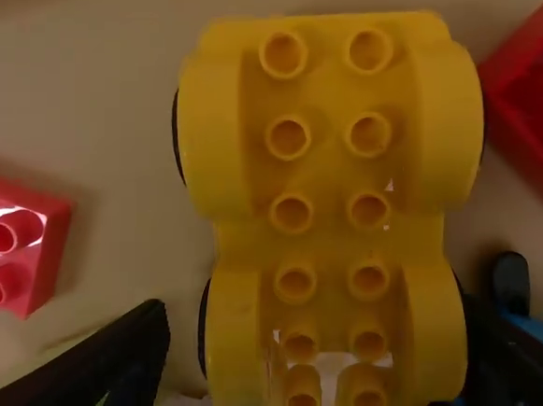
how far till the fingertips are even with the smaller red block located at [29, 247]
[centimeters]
Roughly 1.0 centimeters
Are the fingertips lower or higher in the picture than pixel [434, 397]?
Higher
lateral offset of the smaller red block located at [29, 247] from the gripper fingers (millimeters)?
Left 75 millimeters
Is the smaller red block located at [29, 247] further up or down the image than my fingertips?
Up
